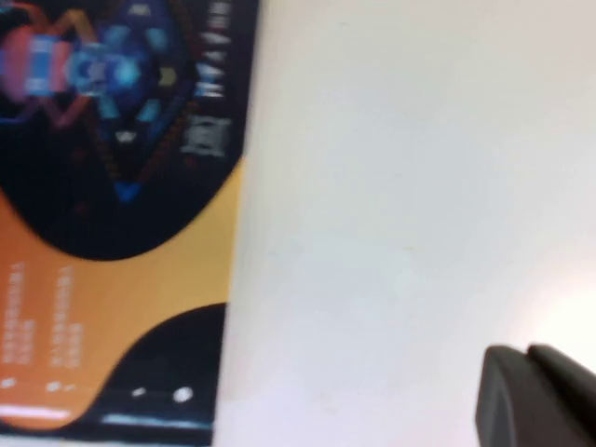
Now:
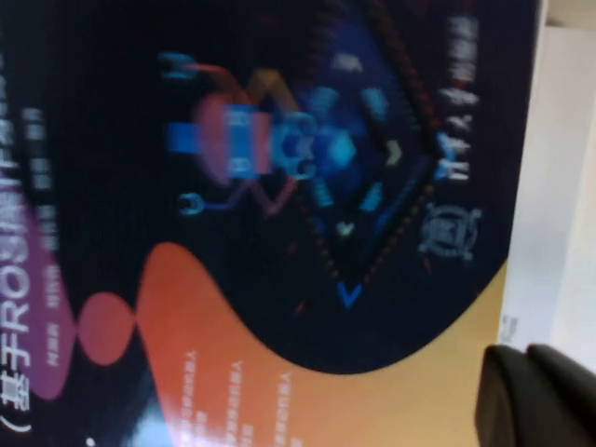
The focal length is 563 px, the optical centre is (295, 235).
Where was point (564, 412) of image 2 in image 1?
on the gripper
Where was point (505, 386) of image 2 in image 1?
on the gripper
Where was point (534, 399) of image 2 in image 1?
on the gripper
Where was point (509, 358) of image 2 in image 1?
on the gripper
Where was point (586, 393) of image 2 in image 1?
on the gripper
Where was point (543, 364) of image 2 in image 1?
on the gripper
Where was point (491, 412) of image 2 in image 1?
on the gripper
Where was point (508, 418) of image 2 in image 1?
on the gripper
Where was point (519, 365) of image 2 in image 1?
on the gripper
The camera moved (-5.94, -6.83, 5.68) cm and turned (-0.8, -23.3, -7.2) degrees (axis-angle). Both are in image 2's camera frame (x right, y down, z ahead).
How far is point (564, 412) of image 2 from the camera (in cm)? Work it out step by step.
In image 1: it moves with the camera, so can't triangulate
Estimated depth ~ 8.8 cm
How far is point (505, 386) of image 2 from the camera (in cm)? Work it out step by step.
In image 1: it moves with the camera, so can't triangulate
Estimated depth ~ 9.8 cm
